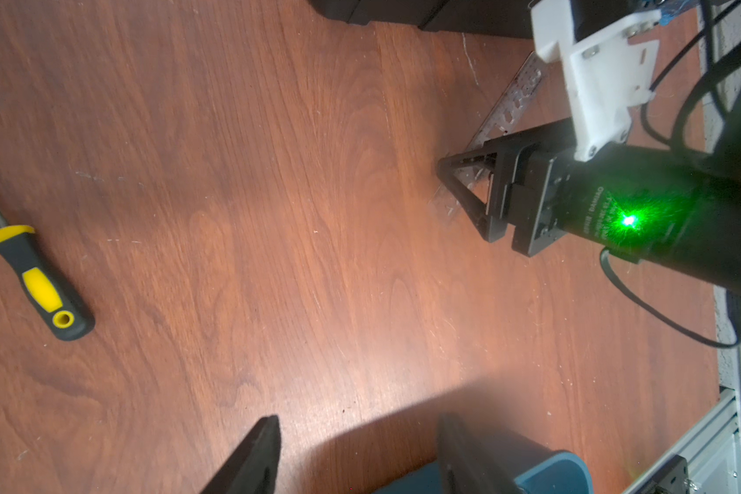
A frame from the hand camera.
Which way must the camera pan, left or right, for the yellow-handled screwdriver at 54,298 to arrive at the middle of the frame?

left

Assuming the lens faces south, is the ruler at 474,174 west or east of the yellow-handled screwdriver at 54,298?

west

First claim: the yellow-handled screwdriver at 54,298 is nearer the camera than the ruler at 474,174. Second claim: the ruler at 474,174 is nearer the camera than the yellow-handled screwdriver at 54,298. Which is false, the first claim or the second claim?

the second claim

